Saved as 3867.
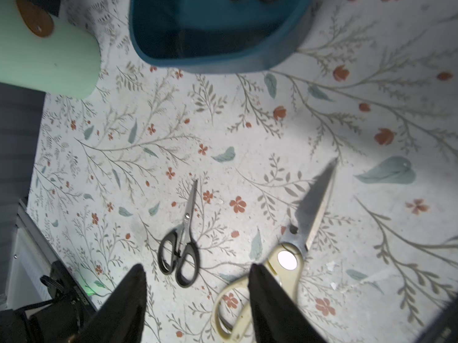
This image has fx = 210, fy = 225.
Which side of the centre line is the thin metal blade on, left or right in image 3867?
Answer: Right.
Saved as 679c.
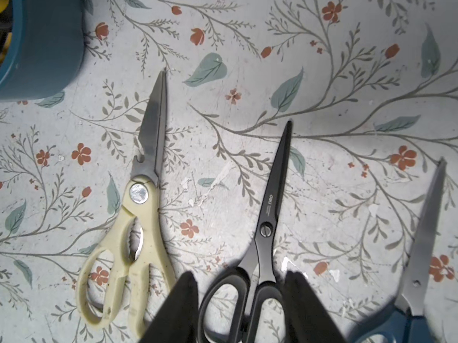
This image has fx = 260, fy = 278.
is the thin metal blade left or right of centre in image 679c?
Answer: Left.
